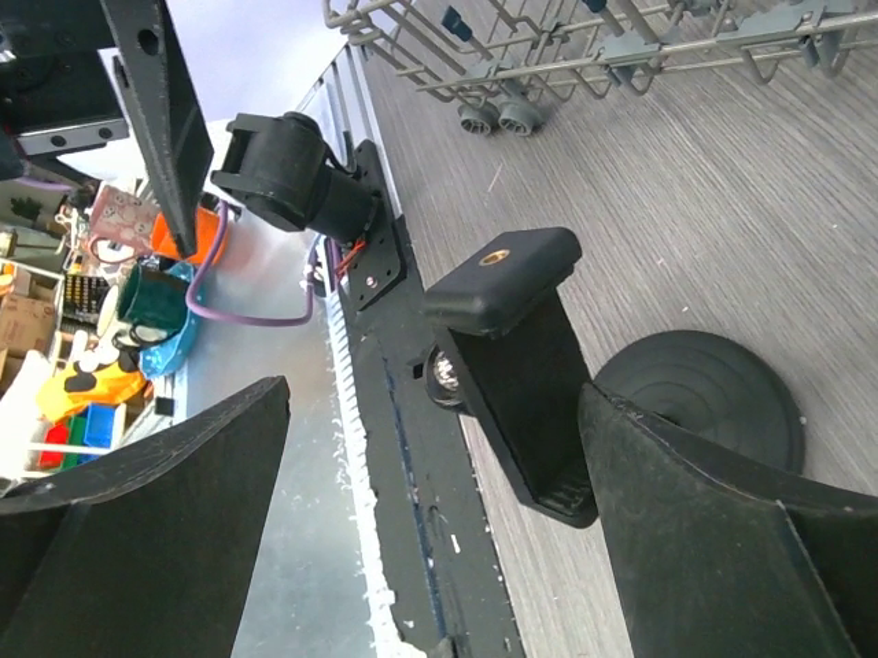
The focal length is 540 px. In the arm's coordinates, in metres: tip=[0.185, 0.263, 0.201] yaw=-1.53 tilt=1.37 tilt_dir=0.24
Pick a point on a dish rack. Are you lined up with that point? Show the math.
Dish rack: pixel (543, 37)
Spot straight below the gripper: (682, 473)
Offset right in the picture ≈ -0.025 m
Offset up in the picture ≈ 0.297 m
Picture right, in the arm's axes = (cos(yaw), sin(yaw)) = (cos(-1.53), sin(-1.53)) = (0.041, -0.999)
Picture up, in the arm's axes = (-sin(yaw), cos(yaw)) = (0.999, 0.041)
Move = offset right × picture right + offset up × picture up = -0.025 × (0.041, -0.999) + 0.297 × (0.999, 0.041) = (0.296, 0.037) m
Target = tip + move = (0.185, 0.263) + (0.296, 0.037) = (0.481, 0.300) m
Distance to move = √(0.296² + 0.037²) = 0.298 m
Lined up (within 0.02 m)? 0.298 ≥ 0.02, so no
